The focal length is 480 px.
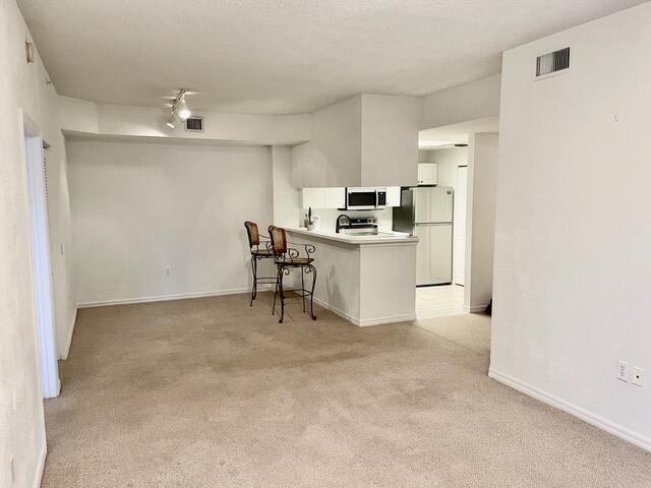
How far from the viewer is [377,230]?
761 centimetres

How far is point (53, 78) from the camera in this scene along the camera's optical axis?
4.33 metres

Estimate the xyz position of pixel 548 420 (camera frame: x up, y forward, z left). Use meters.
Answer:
(-1.16, 3.15, -1.47)

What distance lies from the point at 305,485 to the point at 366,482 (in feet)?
1.04

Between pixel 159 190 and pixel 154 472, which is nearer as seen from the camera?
pixel 154 472

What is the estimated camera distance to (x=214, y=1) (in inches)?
103

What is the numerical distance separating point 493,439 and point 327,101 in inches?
160

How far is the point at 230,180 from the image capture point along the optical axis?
7.09 meters

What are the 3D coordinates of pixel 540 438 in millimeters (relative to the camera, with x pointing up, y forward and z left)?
(-1188, 2922, -1312)

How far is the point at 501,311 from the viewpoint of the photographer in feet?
12.4

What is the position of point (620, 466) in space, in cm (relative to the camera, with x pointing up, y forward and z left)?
(-121, 262, -161)

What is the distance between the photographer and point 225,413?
3295mm

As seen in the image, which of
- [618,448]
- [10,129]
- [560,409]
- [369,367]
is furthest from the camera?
[369,367]

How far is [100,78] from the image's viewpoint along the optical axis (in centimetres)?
438

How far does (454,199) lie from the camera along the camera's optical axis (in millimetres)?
7773

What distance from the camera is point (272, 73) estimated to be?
13.9 feet

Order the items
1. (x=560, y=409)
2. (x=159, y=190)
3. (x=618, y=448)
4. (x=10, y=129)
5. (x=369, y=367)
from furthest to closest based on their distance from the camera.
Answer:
1. (x=159, y=190)
2. (x=369, y=367)
3. (x=560, y=409)
4. (x=618, y=448)
5. (x=10, y=129)

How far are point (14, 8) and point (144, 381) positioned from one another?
2719 mm

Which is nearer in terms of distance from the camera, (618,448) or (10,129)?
(10,129)

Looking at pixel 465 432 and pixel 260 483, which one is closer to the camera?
pixel 260 483

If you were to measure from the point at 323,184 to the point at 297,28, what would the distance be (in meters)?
3.13

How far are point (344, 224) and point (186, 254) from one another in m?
2.37

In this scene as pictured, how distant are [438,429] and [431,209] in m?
4.89
